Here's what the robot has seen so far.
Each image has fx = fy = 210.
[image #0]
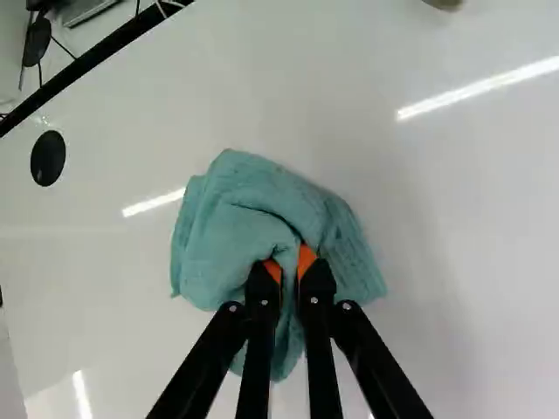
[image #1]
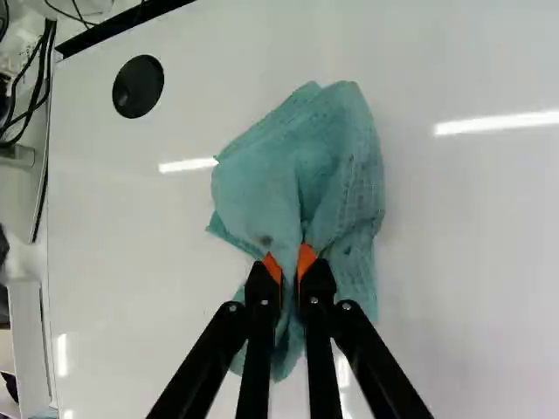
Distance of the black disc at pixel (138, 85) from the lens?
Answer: 28.0 cm
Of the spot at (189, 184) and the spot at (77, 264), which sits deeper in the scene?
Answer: the spot at (77, 264)
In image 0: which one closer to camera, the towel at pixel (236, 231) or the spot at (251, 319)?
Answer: the spot at (251, 319)
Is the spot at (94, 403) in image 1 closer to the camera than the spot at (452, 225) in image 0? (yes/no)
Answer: no
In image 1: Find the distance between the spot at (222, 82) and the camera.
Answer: 24.9 cm
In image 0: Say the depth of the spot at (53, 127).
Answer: 31.8 cm
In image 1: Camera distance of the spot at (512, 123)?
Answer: 17.7 cm
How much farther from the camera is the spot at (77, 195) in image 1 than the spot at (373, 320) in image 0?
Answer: 10.2 cm
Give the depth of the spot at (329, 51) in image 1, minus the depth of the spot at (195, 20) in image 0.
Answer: -4.0 cm
